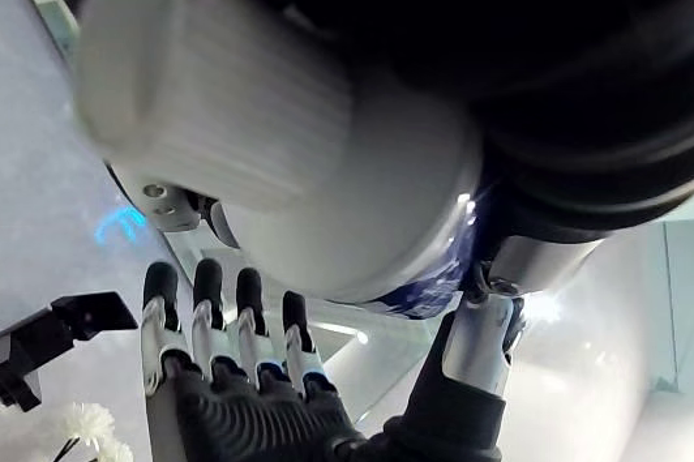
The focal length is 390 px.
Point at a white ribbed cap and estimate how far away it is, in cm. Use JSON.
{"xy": [206, 95], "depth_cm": 5.1}
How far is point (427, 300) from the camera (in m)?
0.080
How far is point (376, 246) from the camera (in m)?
0.065
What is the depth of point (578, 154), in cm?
5.2
